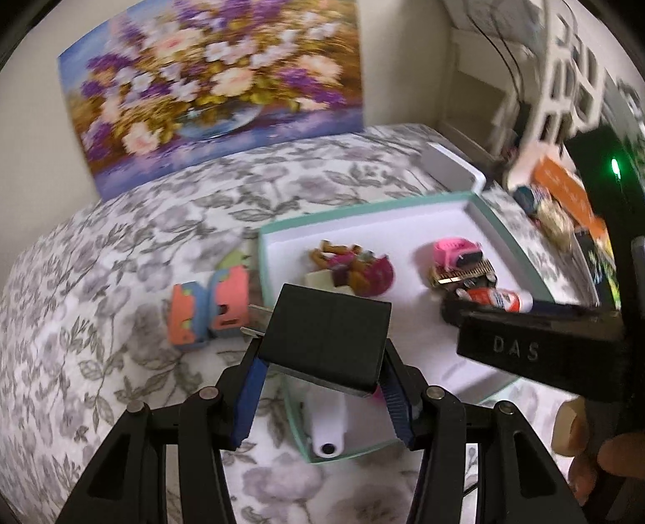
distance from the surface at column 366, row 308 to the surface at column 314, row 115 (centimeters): 45.0
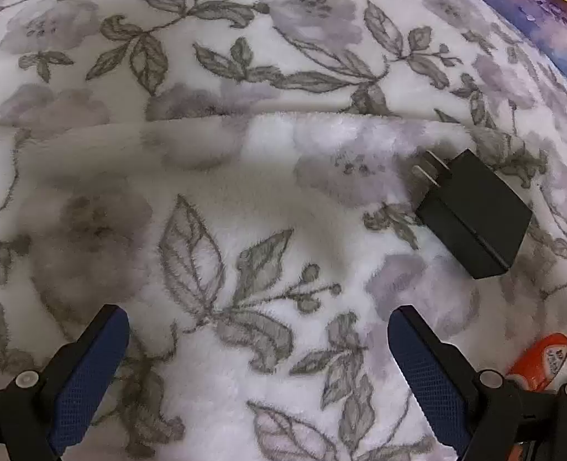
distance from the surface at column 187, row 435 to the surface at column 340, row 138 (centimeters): 14.7
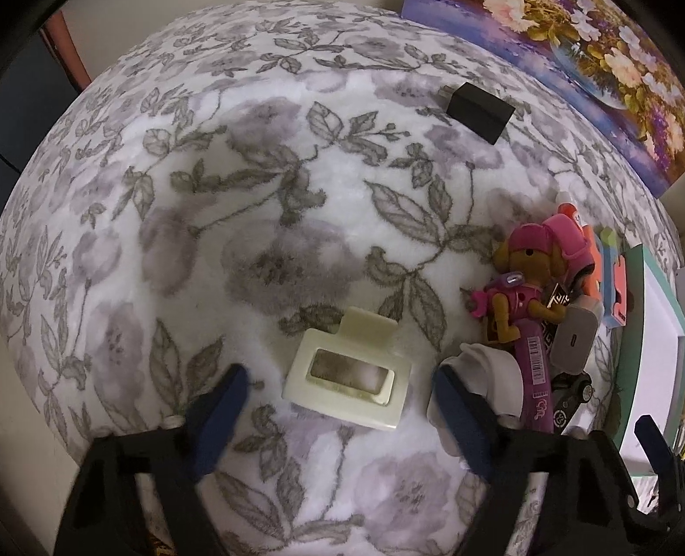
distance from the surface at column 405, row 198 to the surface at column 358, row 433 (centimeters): 14.1
